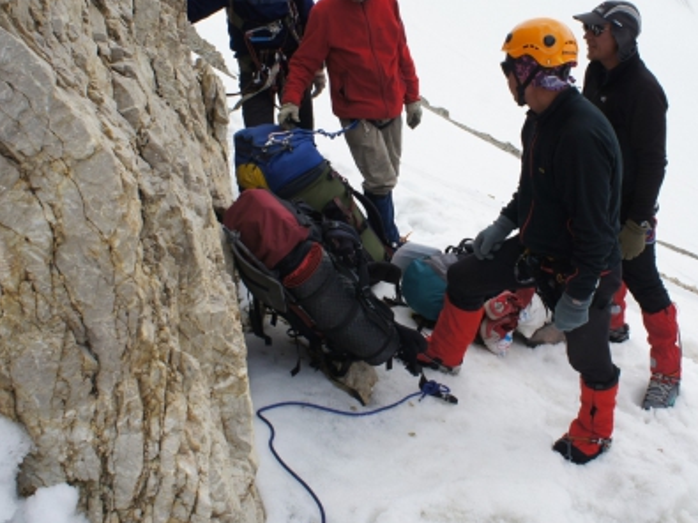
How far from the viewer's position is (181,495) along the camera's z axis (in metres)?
2.16

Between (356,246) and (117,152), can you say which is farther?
(356,246)

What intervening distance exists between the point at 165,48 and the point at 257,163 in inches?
36.0

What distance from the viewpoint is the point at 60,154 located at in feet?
6.00

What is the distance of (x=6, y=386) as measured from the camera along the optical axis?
1892 millimetres

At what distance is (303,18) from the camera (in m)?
4.56

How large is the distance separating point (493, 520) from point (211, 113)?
2.59m

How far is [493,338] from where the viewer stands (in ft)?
13.4

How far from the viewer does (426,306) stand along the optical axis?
416cm

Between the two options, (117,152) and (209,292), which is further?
(209,292)

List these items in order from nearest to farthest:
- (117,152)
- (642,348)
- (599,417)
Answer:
(117,152), (599,417), (642,348)

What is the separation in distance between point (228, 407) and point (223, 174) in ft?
5.50

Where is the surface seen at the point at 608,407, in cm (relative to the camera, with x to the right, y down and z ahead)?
(131, 73, 334)

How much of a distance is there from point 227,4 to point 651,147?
2771 millimetres

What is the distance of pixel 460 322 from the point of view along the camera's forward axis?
3616mm

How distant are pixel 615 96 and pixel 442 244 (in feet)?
6.99

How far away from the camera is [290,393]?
11.1ft

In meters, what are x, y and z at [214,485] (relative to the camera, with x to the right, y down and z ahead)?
(-0.43, 0.73, 2.28)

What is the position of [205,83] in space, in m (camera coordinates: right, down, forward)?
(-0.80, -1.01, 3.81)

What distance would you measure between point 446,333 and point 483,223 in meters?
2.35

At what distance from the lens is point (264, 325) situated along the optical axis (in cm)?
382

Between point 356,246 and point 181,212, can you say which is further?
point 356,246

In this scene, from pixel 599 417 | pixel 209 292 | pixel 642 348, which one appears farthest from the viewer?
pixel 642 348
